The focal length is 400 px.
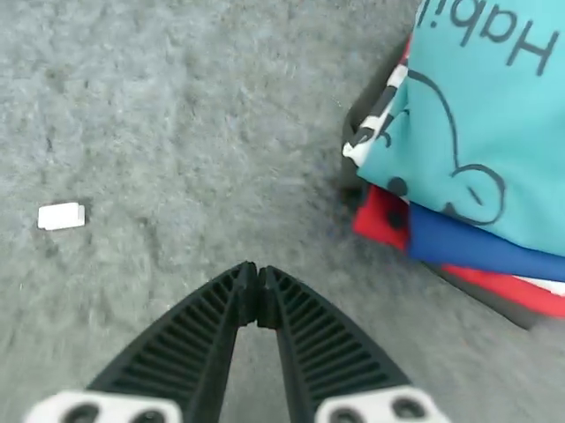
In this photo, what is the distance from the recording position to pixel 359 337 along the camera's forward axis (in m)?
0.096

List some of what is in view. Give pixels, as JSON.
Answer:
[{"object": "teal shirt", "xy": [477, 132]}]

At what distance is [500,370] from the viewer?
0.215 metres

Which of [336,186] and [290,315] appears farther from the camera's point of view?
[336,186]

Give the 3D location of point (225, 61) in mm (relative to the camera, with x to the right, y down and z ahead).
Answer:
(-37, -86, 229)

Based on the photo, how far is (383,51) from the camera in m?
0.236

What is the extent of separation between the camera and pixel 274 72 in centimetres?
23.0

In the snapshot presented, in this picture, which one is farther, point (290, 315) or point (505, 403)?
point (505, 403)

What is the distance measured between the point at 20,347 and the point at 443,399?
0.219m

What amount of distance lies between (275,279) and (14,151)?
17.4 centimetres

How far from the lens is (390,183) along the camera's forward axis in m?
0.177

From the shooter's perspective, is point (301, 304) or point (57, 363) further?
point (57, 363)

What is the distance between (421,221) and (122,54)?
0.608 ft

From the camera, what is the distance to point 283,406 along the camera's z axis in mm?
205

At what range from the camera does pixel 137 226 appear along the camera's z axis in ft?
0.696

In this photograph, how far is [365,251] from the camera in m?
0.219

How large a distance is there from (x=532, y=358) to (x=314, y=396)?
0.193 m

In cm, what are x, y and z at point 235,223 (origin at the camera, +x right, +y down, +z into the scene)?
(-3.0, 0.6, 21.6)
